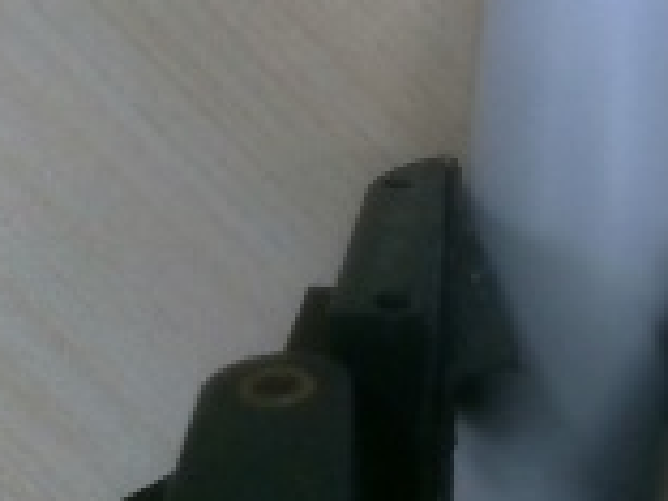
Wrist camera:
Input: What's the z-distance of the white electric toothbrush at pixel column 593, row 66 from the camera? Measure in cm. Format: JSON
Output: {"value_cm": 7.7}
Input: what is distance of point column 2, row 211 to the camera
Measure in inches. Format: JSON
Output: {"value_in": 5.1}
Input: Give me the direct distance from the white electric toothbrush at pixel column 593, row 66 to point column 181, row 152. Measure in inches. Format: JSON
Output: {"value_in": 2.4}
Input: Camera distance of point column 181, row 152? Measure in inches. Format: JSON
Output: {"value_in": 4.9}
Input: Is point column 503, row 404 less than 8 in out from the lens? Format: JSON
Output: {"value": true}
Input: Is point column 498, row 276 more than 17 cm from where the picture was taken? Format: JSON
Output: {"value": false}
